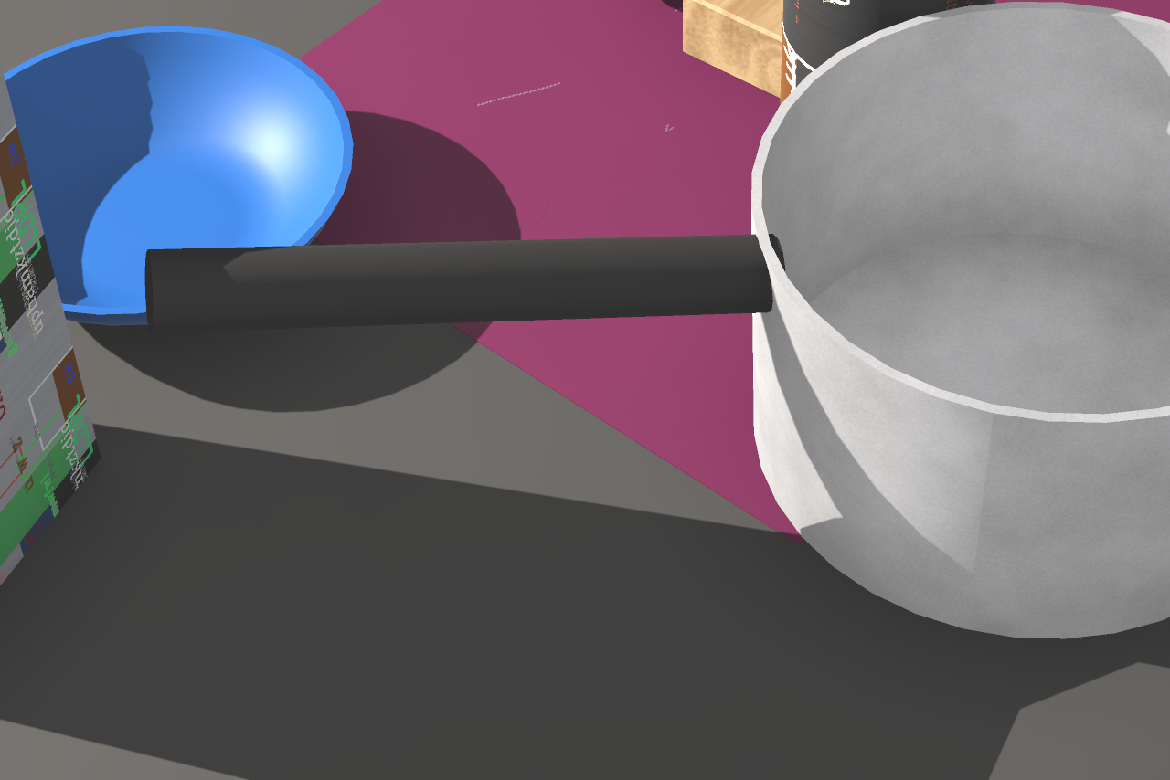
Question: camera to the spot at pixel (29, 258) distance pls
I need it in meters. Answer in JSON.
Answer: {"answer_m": 0.723}

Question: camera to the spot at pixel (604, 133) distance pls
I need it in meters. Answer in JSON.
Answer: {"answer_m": 0.890}

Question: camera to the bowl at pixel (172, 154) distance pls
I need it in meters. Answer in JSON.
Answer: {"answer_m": 0.883}

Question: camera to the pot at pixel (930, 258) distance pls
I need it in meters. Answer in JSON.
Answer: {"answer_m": 0.839}

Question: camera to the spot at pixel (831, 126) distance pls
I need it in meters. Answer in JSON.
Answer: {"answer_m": 0.782}

